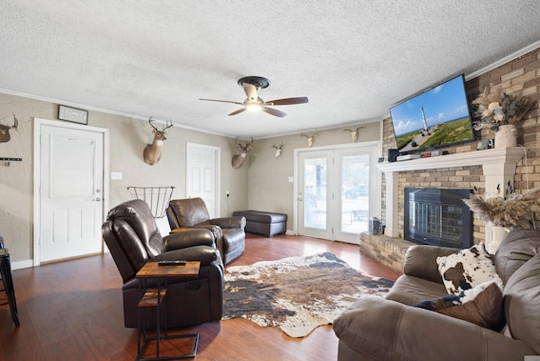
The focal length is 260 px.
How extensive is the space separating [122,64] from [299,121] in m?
3.17

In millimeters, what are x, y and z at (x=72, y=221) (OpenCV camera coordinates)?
(-3044, 630, 3868)

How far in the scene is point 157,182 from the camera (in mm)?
4915

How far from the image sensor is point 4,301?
244 centimetres

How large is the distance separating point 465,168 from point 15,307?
15.1 feet

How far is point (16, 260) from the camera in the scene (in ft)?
11.0

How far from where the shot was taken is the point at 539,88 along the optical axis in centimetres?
236

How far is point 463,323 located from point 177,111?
4.38m

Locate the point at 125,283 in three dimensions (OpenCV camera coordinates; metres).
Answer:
(-1.14, 0.80, 1.98)

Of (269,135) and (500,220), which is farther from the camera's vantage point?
(269,135)

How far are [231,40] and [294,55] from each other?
0.62 metres

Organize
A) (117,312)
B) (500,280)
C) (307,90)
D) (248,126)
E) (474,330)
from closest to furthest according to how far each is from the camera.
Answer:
(474,330), (500,280), (117,312), (307,90), (248,126)

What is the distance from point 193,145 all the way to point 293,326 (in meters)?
4.34

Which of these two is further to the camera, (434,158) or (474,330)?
(434,158)

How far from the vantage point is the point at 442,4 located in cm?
184

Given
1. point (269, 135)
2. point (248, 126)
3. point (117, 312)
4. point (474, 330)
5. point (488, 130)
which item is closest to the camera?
point (474, 330)

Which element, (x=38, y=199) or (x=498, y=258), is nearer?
(x=498, y=258)

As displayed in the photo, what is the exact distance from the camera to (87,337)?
6.29 ft

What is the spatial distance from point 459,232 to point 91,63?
4439mm

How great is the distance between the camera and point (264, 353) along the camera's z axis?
71.4 inches

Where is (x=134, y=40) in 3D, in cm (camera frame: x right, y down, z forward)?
(-114, -118, 217)

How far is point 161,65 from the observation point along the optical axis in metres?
2.63

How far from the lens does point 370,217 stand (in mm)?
4949
